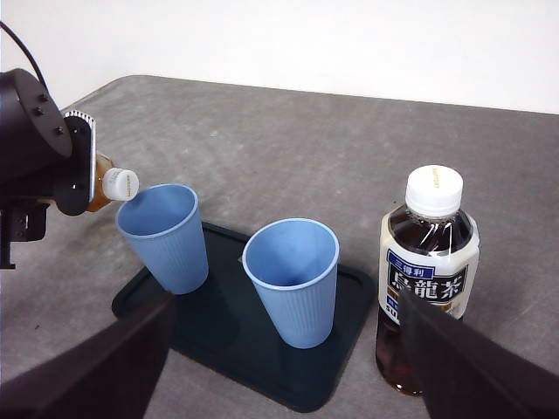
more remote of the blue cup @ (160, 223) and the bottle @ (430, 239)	the blue cup
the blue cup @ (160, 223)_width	0.073 m
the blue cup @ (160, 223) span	0.117 m
